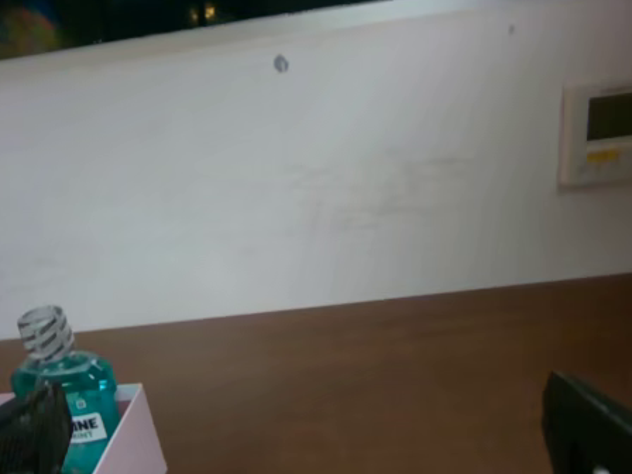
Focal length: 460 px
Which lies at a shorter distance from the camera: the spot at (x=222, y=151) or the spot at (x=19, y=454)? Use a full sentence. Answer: Of the spot at (x=222, y=151) and the spot at (x=19, y=454), nearest the camera position is the spot at (x=19, y=454).
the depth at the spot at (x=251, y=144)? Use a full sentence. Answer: The range from the camera to the spot at (x=251, y=144) is 59.0 centimeters.
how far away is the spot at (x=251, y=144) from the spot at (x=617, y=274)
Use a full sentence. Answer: The spot at (x=617, y=274) and the spot at (x=251, y=144) are 53.7 centimeters apart.
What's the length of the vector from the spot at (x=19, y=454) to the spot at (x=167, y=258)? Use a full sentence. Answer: The distance of the spot at (x=19, y=454) from the spot at (x=167, y=258) is about 59.1 centimeters.
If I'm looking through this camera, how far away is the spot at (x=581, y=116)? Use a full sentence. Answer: The range from the camera to the spot at (x=581, y=116) is 57.5 centimeters.
